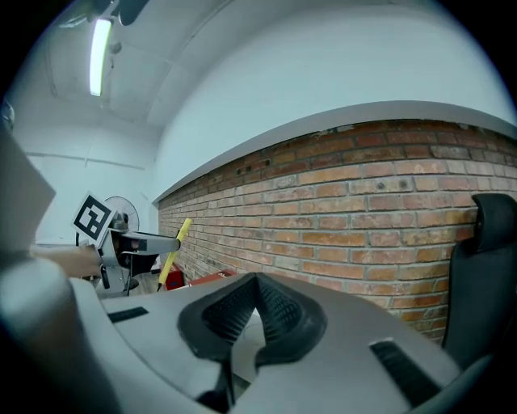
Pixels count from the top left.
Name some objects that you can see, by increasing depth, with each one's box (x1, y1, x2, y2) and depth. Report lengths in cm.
red box: [189, 269, 237, 286], 63.4 cm
red box: [165, 264, 184, 290], 103.2 cm

